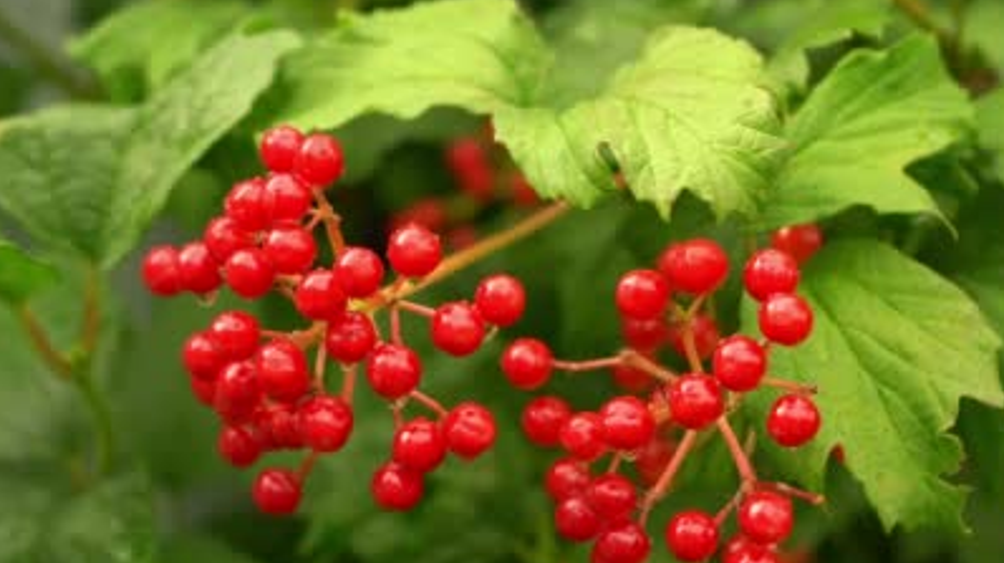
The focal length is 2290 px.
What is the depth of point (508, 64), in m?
0.429
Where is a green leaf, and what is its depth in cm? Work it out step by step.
Location: (124, 150)
Edges: (13, 215), (296, 44)
Span in pixels = sqrt((296 - 13)^2 + (215 - 44)^2) = 331 px
Physical span: about 6.4 cm
Depth = focal length * physical span / span in pixels = 2290 * 6.4 / 331 = 44.3 cm
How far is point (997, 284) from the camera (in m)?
0.434
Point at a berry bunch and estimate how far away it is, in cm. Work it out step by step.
Location: (334, 329)
Edges: (228, 198), (425, 475)
Span in pixels = sqrt((425 - 228)^2 + (475 - 198)^2) = 340 px
Physical span: about 5.8 cm
Depth = focal length * physical span / span in pixels = 2290 * 5.8 / 340 = 39.1 cm
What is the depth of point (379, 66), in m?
0.425
